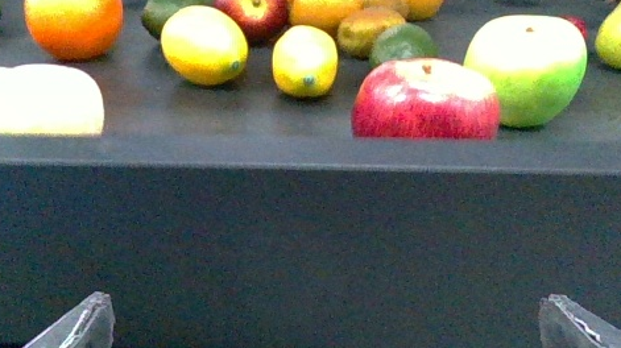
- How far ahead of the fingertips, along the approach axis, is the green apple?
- About 26.9 cm.
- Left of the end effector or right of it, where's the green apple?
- Right.
